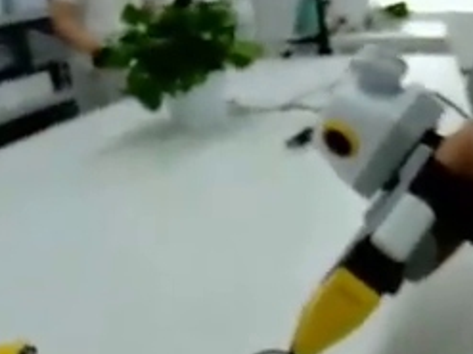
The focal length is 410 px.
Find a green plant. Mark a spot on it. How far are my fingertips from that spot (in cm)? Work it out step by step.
Where the fingertips would meet: pixel (264, 350), depth: about 11.6 cm
Green plant: pixel (179, 43), depth: about 81.3 cm
Forward = object depth - fingertip depth = 81.3 - 11.6 = 69.7 cm
Right of the fingertips: about -15.7 cm
Down from the fingertips: about -30.1 cm
Total distance = sqrt(forward^2 + right^2 + down^2) = sqrt(69.7^2 + (-15.7)^2 + (-30.1)^2) = 77.5 cm
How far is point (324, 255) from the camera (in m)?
0.409
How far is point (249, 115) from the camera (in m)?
0.994
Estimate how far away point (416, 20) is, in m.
4.708
